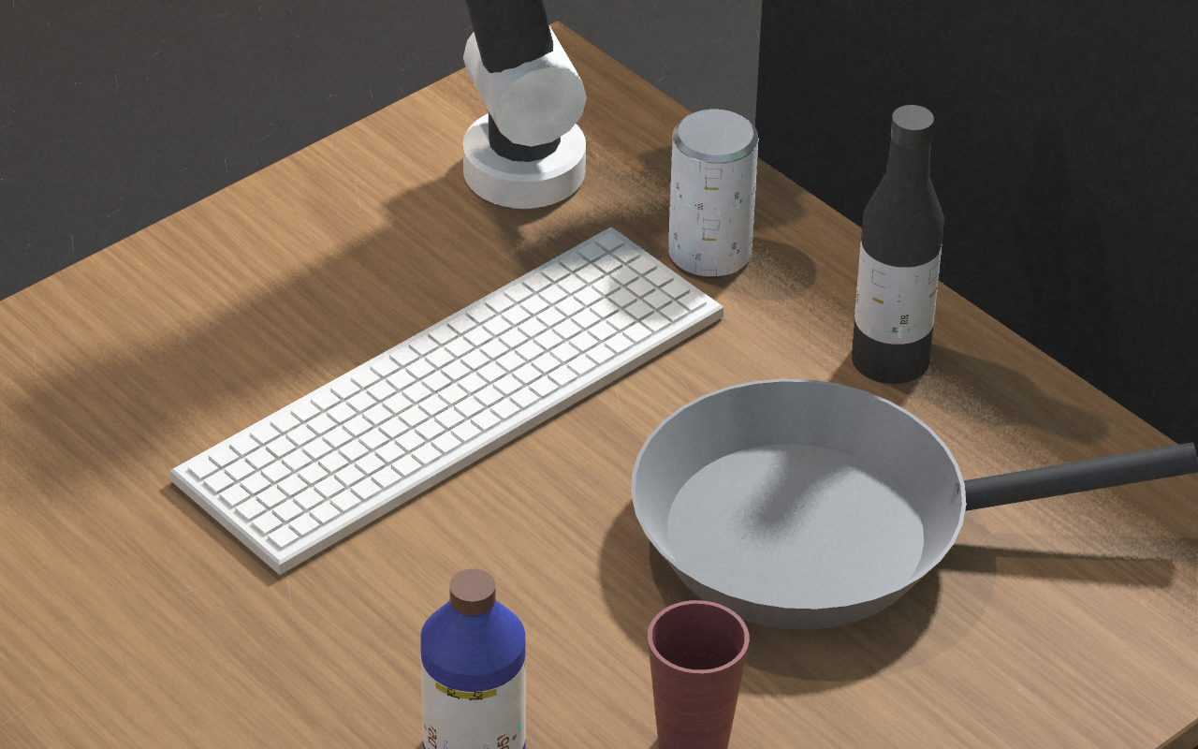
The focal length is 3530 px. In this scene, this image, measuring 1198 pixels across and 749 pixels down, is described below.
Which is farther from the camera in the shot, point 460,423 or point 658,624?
point 460,423

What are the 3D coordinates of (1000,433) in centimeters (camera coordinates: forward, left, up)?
(264.6, -30.0, -4.4)

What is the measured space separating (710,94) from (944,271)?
0.81 metres

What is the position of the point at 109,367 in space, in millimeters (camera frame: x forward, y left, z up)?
(2686, 372, 5)

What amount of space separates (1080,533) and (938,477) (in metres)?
0.11

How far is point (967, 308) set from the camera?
9.035ft

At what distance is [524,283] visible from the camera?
2.74 metres

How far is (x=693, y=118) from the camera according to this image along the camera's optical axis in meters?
2.73

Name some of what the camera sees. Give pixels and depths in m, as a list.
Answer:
- keyboard (443, 399): 2.643 m

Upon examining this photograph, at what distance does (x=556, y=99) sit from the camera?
277.9 centimetres

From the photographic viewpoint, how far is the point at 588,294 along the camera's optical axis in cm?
273.3

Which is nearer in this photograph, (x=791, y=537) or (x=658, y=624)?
(x=658, y=624)

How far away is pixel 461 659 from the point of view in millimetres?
2298

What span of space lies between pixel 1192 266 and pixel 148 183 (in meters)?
1.33

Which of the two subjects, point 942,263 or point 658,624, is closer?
point 658,624

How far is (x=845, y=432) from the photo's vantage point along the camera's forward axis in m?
2.62

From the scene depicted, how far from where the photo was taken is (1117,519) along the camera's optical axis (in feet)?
8.46

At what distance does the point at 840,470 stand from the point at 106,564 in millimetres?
540
